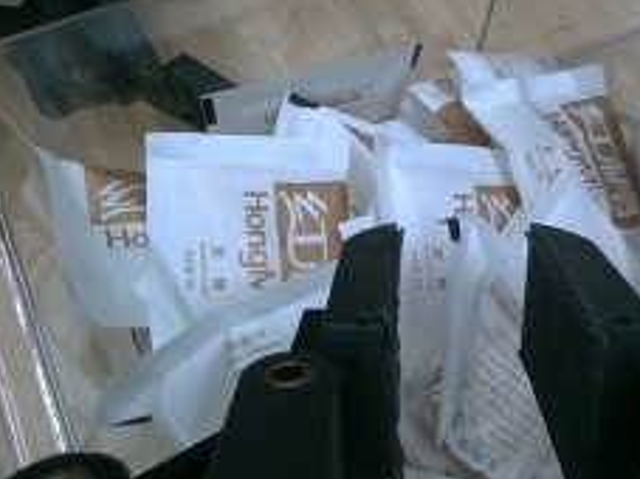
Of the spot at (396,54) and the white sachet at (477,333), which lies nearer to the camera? the white sachet at (477,333)
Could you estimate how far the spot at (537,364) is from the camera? 89 millimetres
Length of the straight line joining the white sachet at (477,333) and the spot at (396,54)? 96 millimetres
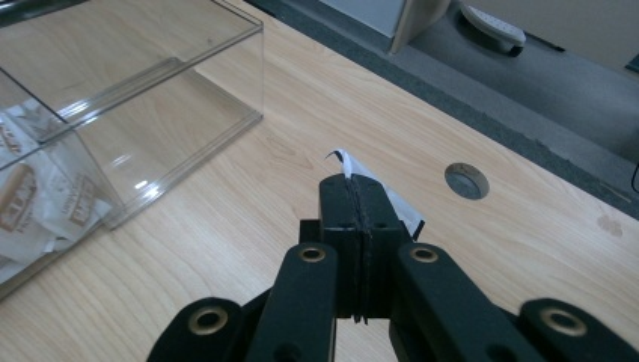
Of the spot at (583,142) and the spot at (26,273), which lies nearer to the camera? the spot at (26,273)
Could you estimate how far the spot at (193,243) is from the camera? 274 millimetres
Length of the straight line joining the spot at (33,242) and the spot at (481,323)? 286 millimetres
